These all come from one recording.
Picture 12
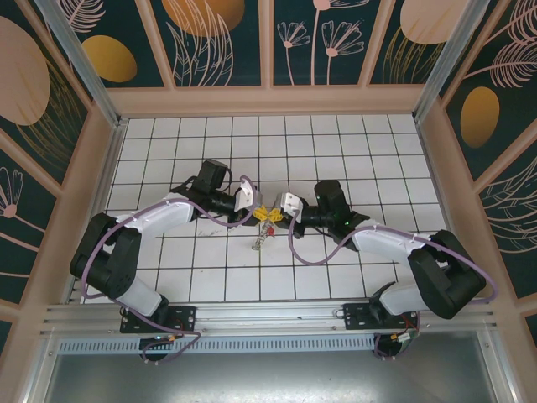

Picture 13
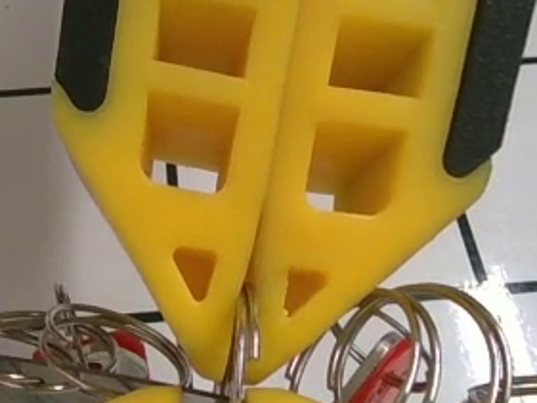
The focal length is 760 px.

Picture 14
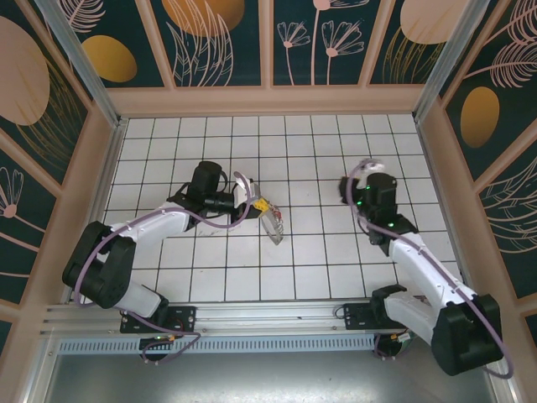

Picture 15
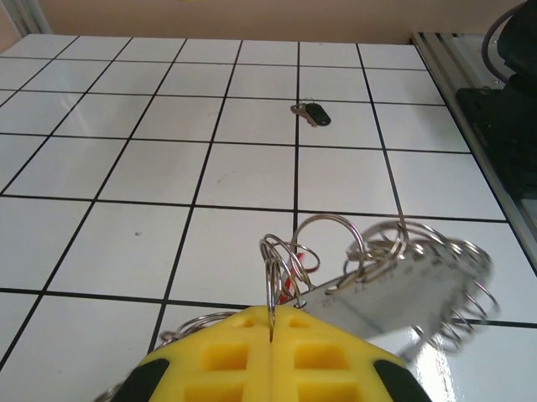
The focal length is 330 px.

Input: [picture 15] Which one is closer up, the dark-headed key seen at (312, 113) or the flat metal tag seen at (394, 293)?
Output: The flat metal tag.
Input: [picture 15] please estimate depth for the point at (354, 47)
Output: 56.6cm.
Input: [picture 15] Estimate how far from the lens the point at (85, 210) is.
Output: 32.1cm.
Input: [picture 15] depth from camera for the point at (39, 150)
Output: 38.2cm.
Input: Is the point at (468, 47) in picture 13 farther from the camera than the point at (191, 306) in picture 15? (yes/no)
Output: No.
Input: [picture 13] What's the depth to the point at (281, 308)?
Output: 9.0cm.
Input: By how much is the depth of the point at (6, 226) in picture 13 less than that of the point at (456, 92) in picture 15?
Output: 19.7cm.
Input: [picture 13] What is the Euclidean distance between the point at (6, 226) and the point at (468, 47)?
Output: 20.8cm.
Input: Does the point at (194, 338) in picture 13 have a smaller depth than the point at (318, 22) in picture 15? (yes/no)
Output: Yes.
